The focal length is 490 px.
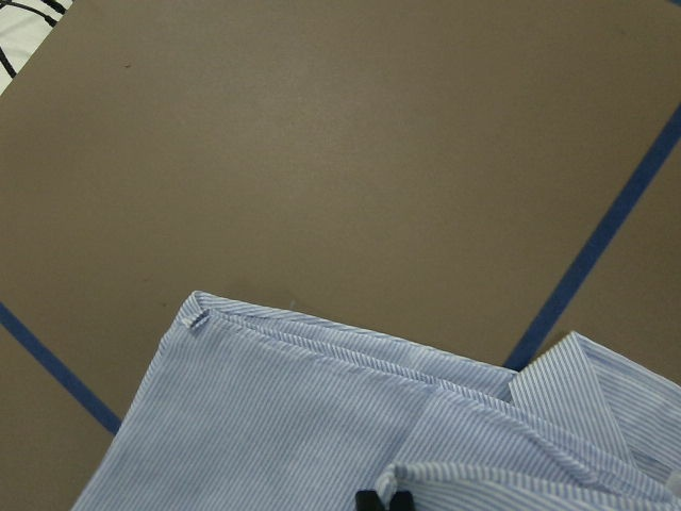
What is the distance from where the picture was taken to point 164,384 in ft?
0.951

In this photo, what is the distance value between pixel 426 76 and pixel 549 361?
18.1cm

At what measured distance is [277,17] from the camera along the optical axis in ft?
1.096

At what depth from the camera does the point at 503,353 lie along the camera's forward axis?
0.854ft

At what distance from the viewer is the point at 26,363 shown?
0.316 meters

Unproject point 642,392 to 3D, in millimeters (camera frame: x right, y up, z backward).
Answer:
(147, -68, -240)

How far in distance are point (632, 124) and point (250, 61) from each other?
237mm

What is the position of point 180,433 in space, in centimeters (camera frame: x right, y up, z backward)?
(-9.3, -10.3, -28.2)

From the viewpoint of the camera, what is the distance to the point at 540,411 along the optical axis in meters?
0.243

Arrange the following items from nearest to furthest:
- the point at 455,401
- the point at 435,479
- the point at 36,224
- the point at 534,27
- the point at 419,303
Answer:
the point at 435,479, the point at 455,401, the point at 419,303, the point at 534,27, the point at 36,224

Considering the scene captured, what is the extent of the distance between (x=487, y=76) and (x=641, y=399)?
0.195 m

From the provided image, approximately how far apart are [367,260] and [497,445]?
0.387 feet

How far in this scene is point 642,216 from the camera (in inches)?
10.29

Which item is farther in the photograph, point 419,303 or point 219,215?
point 219,215

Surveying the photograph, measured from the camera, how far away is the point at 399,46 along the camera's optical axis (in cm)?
31.1

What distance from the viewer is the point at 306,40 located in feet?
1.069

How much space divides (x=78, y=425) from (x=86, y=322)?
0.063 meters

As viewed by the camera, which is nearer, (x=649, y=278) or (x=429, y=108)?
(x=649, y=278)

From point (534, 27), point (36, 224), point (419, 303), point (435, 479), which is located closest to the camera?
point (435, 479)

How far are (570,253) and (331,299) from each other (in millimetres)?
134

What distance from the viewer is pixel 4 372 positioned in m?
0.317

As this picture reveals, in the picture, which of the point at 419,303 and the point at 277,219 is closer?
the point at 419,303

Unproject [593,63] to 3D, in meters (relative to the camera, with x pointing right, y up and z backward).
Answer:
(0.145, 0.110, -0.284)
